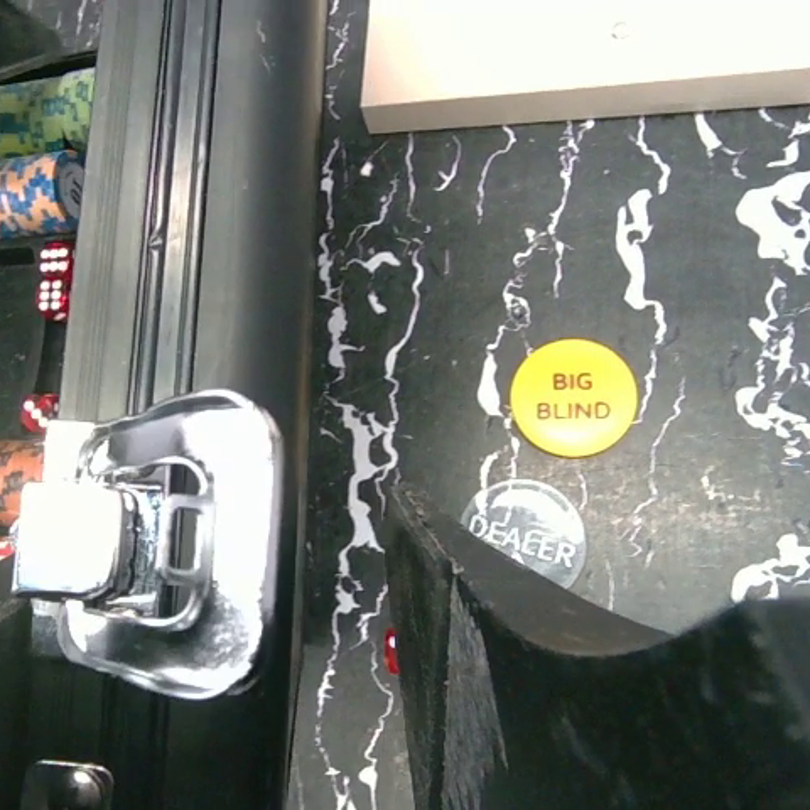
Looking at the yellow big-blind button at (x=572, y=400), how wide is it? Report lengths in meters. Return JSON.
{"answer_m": 0.049}
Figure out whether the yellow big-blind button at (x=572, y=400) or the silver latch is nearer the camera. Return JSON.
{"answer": "silver latch"}
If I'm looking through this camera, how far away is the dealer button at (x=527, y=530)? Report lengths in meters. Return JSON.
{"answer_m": 0.292}
